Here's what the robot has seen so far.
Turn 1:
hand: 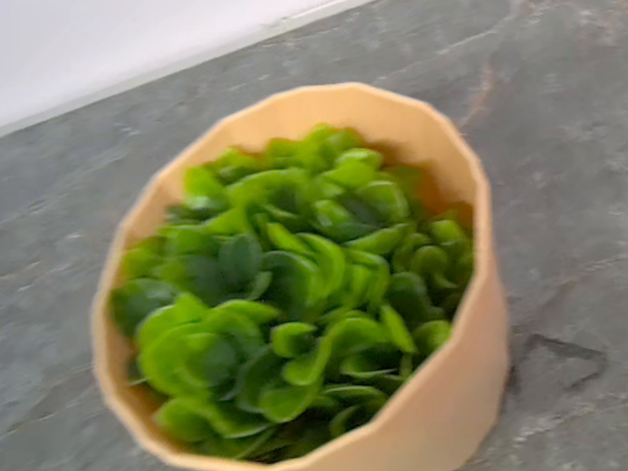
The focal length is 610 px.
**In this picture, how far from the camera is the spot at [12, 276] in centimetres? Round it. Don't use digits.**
forty-six centimetres

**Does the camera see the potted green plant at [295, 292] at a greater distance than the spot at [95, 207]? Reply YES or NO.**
NO

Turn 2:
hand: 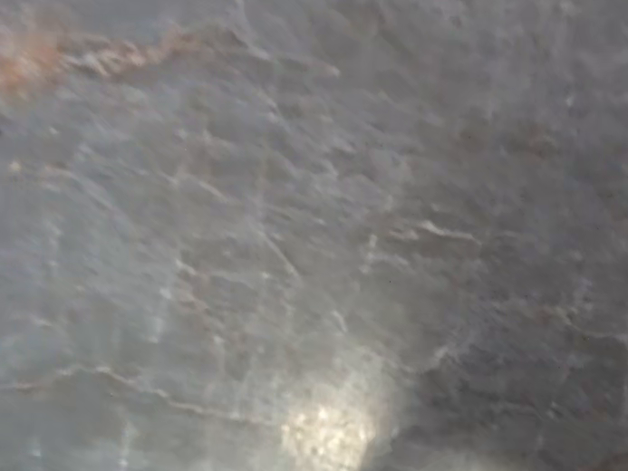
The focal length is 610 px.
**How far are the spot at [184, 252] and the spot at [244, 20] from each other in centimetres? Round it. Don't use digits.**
four centimetres

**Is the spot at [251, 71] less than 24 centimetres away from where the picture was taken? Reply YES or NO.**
YES

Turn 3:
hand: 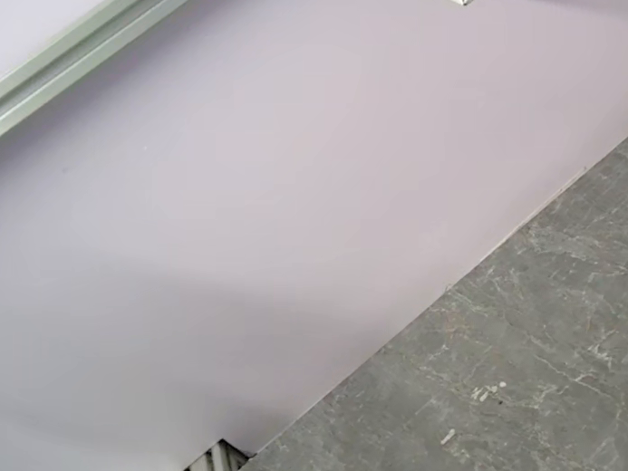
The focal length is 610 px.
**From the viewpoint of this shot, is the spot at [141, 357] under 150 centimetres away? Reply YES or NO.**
YES

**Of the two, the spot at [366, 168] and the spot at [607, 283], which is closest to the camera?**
the spot at [607, 283]

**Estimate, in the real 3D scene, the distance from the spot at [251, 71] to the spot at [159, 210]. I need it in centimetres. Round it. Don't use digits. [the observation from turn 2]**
three centimetres

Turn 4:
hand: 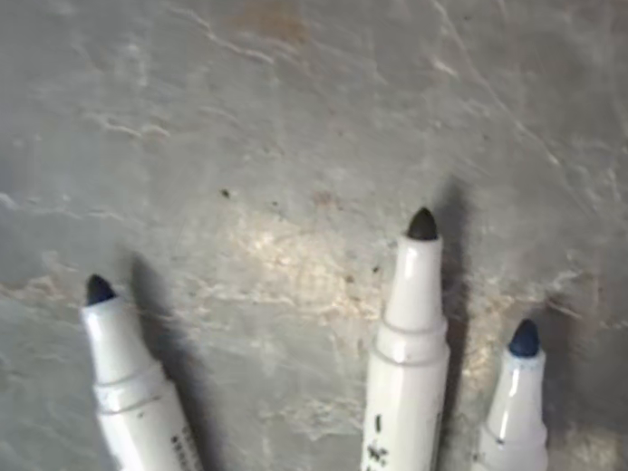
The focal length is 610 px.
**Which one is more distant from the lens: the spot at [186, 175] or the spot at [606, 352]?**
the spot at [186, 175]

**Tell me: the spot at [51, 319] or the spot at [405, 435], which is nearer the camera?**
the spot at [405, 435]

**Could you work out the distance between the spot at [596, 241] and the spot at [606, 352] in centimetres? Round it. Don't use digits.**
two centimetres

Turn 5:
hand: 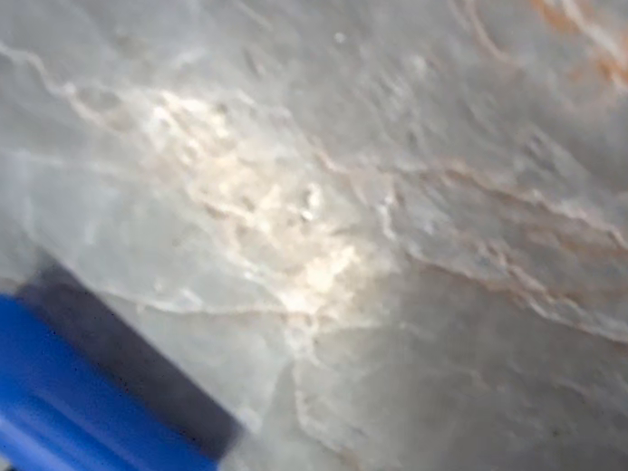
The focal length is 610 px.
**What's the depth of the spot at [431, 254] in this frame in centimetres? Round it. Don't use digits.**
seven centimetres

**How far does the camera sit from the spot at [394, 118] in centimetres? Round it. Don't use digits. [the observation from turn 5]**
seven centimetres

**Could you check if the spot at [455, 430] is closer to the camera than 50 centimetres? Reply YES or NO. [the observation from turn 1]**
YES

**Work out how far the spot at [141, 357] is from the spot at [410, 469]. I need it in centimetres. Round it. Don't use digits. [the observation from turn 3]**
thirty centimetres

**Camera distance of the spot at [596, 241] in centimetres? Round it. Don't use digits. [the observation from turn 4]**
nine centimetres

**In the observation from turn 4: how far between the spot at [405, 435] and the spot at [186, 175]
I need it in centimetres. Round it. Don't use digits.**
six centimetres

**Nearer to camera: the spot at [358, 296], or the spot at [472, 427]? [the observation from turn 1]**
the spot at [358, 296]

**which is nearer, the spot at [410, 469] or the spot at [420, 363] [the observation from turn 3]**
the spot at [410, 469]

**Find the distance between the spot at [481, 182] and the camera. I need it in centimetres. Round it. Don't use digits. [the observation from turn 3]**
seventy centimetres

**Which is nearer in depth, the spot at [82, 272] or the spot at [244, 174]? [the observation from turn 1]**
the spot at [244, 174]

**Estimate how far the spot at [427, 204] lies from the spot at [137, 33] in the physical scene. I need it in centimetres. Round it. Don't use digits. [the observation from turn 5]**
four centimetres

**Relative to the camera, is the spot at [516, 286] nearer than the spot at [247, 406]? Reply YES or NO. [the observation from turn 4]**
YES

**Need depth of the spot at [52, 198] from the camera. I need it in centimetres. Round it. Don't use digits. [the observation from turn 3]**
sixty-three centimetres

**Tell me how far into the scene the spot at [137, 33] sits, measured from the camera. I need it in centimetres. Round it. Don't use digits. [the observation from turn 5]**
eight centimetres

